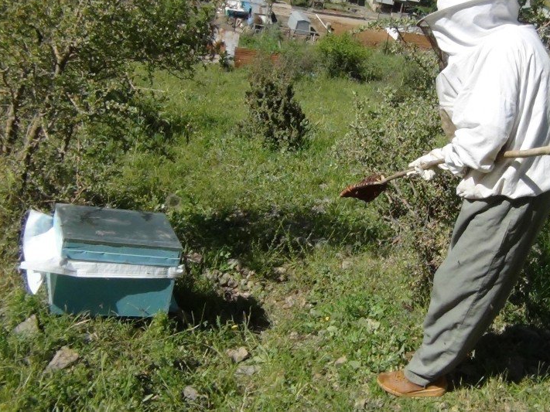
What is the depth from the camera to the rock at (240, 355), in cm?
324.6
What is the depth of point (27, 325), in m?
2.96
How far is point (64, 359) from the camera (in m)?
2.83
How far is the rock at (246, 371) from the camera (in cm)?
315.4
